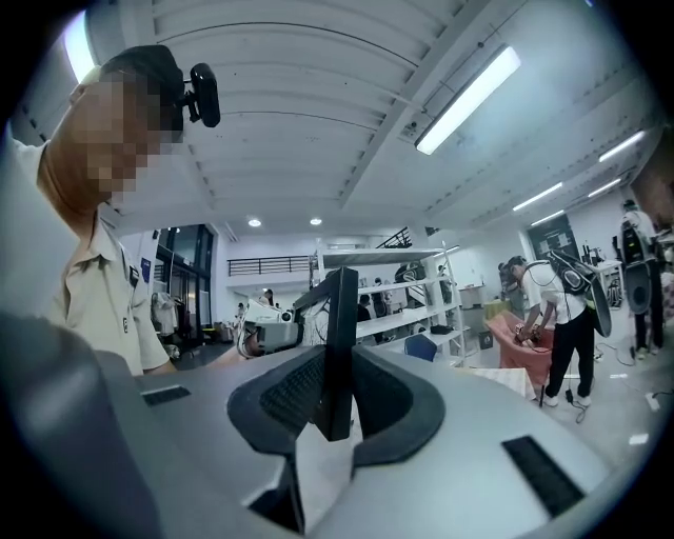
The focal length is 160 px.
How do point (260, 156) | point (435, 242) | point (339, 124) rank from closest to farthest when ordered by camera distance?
point (339, 124)
point (260, 156)
point (435, 242)

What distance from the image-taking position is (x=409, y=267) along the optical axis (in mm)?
2040

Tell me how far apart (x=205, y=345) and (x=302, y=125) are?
649.3cm

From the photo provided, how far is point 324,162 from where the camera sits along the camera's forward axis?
170.6 cm

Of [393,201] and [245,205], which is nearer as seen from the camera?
[245,205]

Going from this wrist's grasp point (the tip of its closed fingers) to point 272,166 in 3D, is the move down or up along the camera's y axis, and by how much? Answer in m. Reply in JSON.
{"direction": "up", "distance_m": 1.247}

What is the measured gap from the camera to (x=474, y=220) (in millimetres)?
3728

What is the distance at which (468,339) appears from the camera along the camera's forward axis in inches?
110.34

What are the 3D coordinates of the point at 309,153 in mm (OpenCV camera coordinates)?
(-339, -1275, 1533)

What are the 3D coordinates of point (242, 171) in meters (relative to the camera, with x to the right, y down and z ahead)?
(-1.159, -1.157, 1.560)

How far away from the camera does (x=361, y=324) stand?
185.9cm

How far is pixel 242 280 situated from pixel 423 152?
8.166 m

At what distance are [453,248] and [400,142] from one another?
18.004 feet

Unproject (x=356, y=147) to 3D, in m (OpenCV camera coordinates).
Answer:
(0.191, -1.348, 1.538)

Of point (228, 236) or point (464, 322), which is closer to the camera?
point (464, 322)

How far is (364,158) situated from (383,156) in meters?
0.282

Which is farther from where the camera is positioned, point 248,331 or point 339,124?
point 339,124

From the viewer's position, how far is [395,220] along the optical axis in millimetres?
2912

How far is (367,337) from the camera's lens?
108.04 inches

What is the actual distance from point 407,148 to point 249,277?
25.741 feet

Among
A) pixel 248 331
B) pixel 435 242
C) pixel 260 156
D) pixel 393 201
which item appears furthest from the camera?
pixel 435 242

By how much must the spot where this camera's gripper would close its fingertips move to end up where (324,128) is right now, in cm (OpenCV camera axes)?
(-13.6, -141.3, 115.8)

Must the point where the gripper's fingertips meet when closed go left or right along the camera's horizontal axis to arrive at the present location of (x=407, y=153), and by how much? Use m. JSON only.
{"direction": "right", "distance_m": 0.845}

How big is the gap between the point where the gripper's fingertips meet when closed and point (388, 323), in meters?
1.803

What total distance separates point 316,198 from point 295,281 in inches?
227.03

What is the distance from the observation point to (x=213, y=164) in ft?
4.376

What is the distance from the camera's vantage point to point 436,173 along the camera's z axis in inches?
78.16
